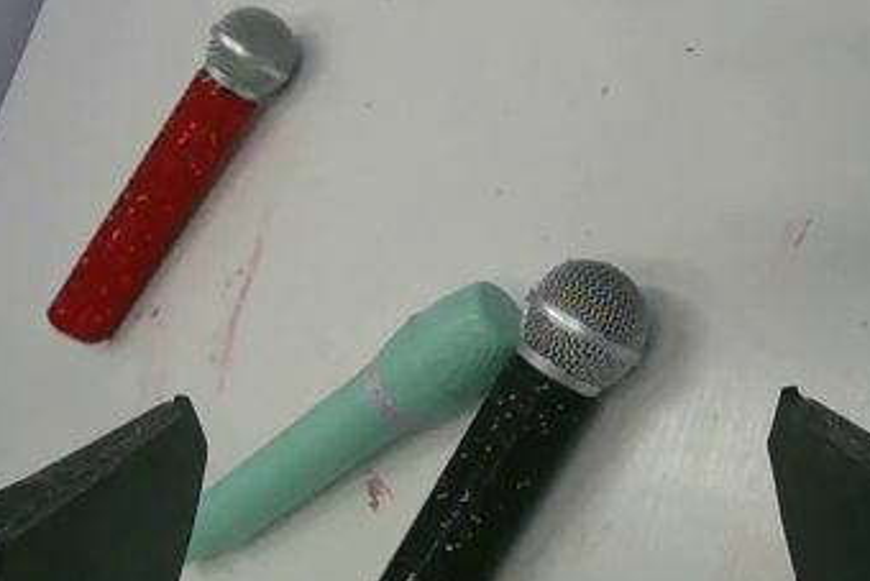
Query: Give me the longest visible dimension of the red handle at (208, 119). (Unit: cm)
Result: 17.9 cm
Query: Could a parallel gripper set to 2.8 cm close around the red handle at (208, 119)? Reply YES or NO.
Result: NO
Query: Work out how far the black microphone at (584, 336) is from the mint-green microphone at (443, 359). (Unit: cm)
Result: 7.1 cm
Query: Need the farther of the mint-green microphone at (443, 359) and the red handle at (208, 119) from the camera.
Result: the red handle
